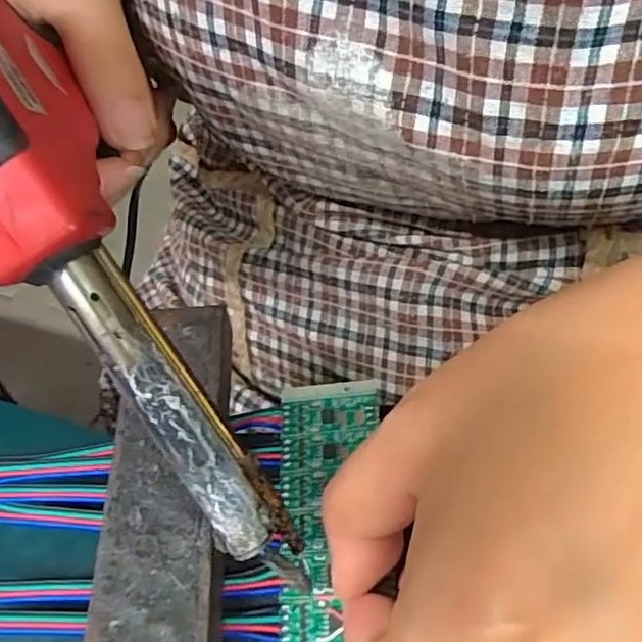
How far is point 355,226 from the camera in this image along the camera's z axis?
0.820 ft

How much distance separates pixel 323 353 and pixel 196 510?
0.339 feet

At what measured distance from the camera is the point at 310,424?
0.208m

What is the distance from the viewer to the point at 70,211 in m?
0.135

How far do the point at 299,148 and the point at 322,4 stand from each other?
5.4cm

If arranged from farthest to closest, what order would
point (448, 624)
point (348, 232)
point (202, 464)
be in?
point (348, 232)
point (202, 464)
point (448, 624)

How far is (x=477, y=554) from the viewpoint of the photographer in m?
0.105

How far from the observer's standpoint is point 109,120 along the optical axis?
18.3 centimetres

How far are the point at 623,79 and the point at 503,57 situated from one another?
2.6 cm

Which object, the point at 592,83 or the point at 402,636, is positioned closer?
the point at 402,636

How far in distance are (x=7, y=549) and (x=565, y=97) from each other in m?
0.215

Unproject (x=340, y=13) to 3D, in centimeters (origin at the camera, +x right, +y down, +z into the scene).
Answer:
(0.5, -8.0, 15.2)

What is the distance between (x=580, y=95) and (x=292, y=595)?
0.501ft

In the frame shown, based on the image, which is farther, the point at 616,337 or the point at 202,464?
the point at 202,464

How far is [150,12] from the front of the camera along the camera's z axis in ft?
0.603

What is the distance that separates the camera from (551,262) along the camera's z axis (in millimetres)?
233

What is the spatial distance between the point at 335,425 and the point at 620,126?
0.402 ft

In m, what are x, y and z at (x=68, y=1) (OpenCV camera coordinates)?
(-0.078, -0.099, 0.181)

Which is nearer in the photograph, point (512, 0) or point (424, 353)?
point (512, 0)

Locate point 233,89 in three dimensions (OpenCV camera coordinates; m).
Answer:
(-0.027, -0.073, 0.184)

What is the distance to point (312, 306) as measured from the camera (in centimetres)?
26.0

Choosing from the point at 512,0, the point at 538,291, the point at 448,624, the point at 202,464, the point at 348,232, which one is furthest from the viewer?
the point at 348,232

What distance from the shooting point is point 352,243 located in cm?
25.9
